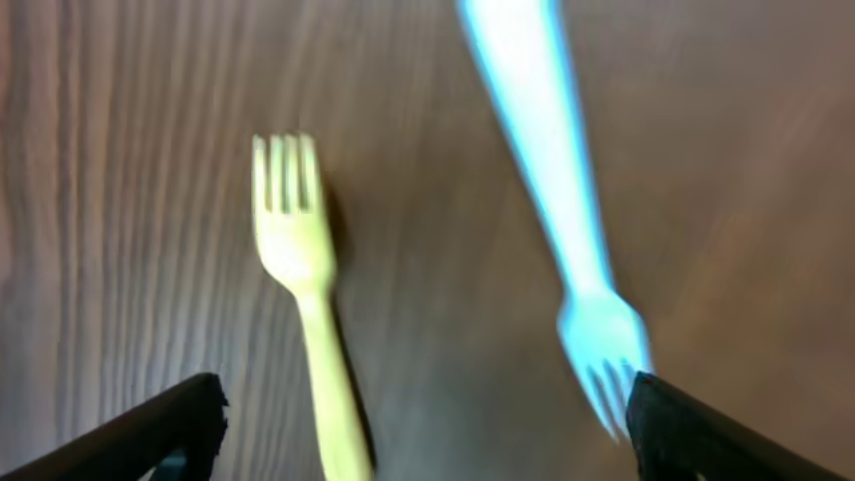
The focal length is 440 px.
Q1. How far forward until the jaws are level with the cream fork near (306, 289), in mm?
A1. 57 millimeters

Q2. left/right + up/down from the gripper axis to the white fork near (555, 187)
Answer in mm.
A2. Right: 40 millimeters, then up: 28 millimeters

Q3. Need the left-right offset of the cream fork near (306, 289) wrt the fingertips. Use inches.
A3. Left: 1.6 inches

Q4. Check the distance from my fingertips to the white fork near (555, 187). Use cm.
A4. 7.6 centimeters

